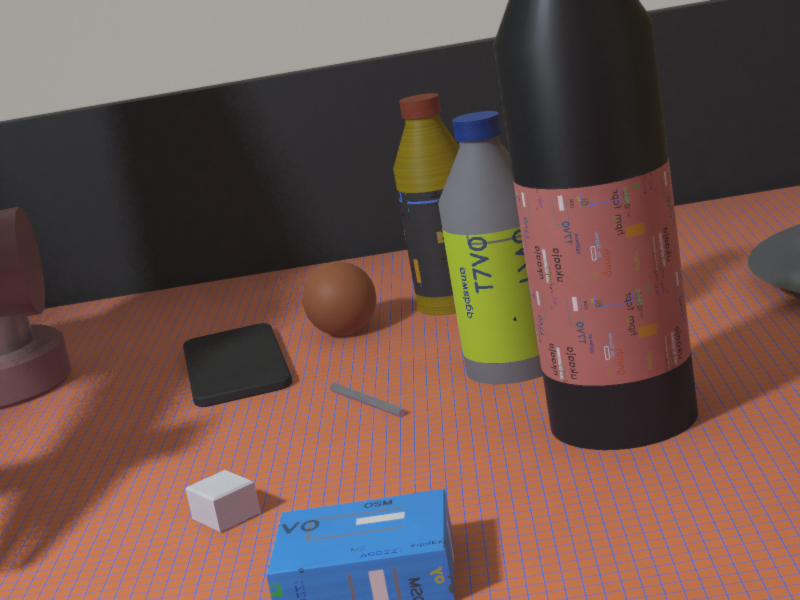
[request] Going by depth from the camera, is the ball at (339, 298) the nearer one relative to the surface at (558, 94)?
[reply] nope
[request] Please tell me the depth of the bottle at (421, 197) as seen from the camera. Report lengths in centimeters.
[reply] 108.1 cm
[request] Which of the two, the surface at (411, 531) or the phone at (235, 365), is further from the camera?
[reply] the phone at (235, 365)
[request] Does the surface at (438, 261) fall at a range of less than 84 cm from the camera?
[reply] nope
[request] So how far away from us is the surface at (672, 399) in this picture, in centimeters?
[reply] 81.4 cm
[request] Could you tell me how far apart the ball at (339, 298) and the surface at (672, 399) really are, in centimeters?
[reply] 33.0 cm
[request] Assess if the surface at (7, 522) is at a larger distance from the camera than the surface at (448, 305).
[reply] nope
